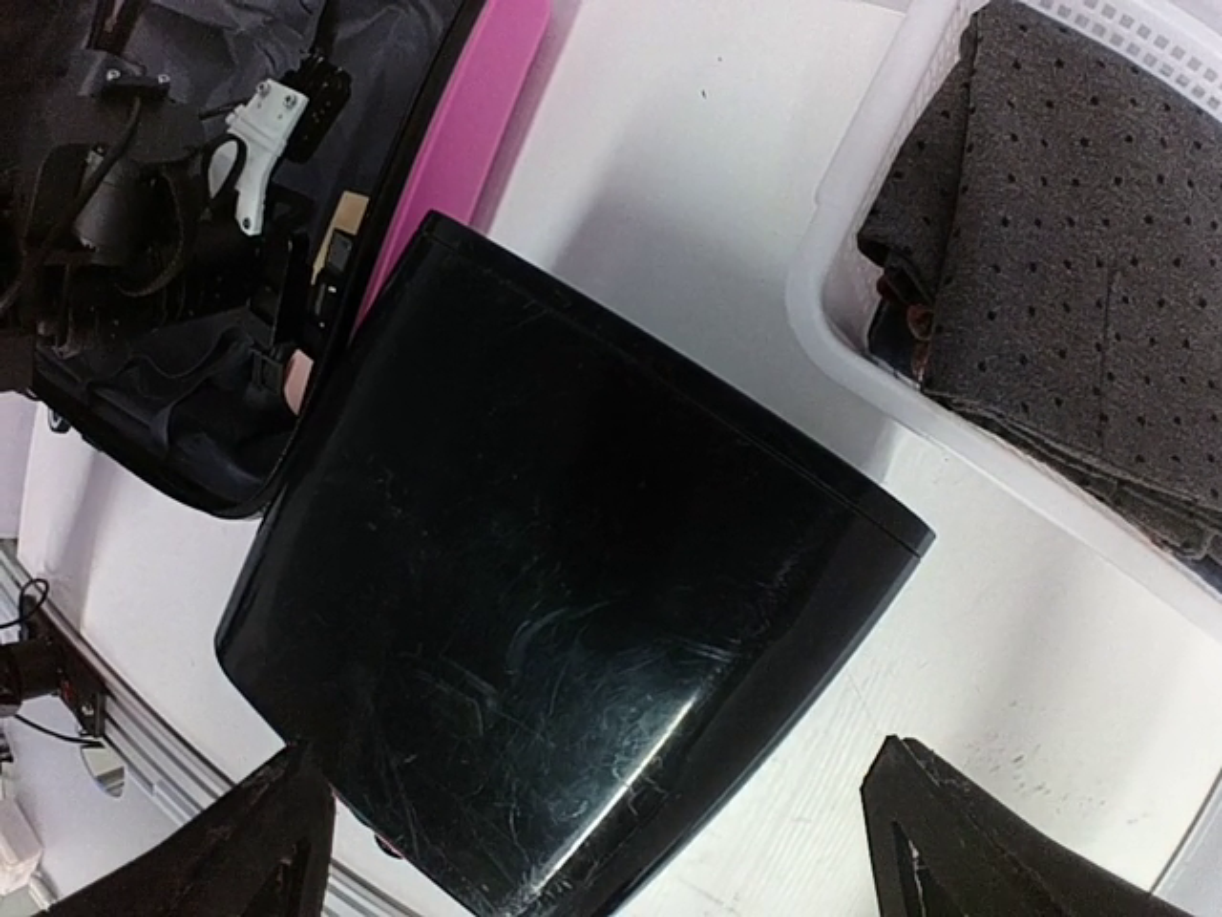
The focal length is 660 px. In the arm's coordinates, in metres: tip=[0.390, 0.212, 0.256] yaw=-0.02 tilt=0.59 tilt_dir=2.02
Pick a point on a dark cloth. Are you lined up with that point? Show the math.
Dark cloth: pixel (1045, 211)
Spot straight below the gripper: (684, 669)
Gap right in the picture ≈ 0.148 m
Gap up in the picture ≈ 0.159 m
Picture right, in the arm's axes = (cos(yaw), sin(yaw)) = (cos(-0.02), sin(-0.02)) = (1.000, -0.020)
Picture up, in the arm's axes = (-sin(yaw), cos(yaw)) = (0.020, 1.000)
Move = gap right · picture right + gap up · picture up = 0.148 · (1.000, -0.020) + 0.159 · (0.020, 1.000) = (0.151, 0.156) m
New position = tip + move = (0.390, 0.212) + (0.151, 0.156) = (0.541, 0.368) m
Length of the move = √(0.151² + 0.156²) = 0.217 m
Lined up (within 0.02 m)? 0.217 ≥ 0.02, so no
